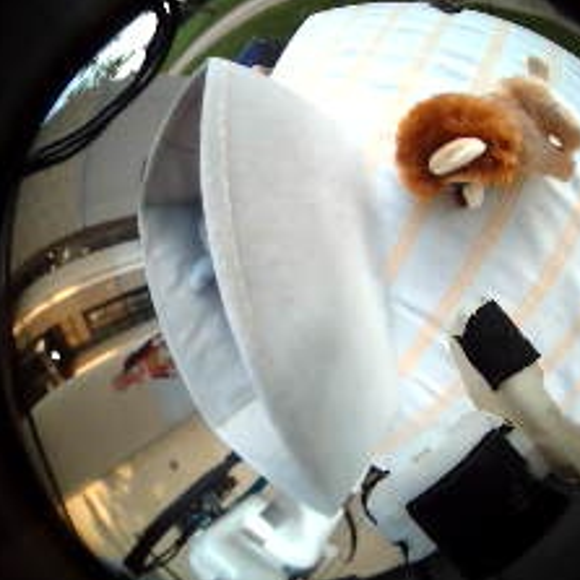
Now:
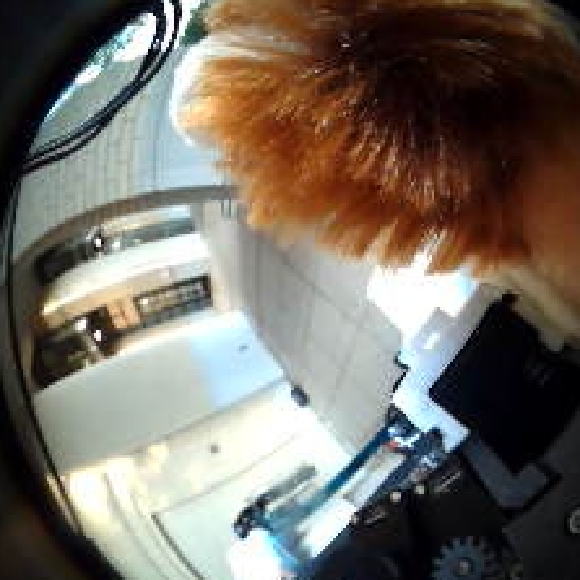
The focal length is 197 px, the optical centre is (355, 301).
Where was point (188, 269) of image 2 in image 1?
[133, 279]
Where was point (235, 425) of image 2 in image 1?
[189, 440]
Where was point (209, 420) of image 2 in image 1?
[165, 436]
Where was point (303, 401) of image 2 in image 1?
hidden
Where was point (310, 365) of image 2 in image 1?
hidden
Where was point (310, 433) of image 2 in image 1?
hidden
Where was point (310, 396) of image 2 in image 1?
hidden
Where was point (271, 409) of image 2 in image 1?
hidden
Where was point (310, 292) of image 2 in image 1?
hidden
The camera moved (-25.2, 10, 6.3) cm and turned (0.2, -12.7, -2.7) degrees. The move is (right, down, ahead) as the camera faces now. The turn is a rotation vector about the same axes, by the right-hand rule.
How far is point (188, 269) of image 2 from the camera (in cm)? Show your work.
Same point in image 1: (133, 279)
Lens distortion: too large to triangulate
Depth by eye ≈ 441.9 cm
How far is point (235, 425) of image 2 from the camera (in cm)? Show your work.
Same point in image 1: (189, 440)
Lens distortion: too large to triangulate
Depth by eye ≈ 232.3 cm
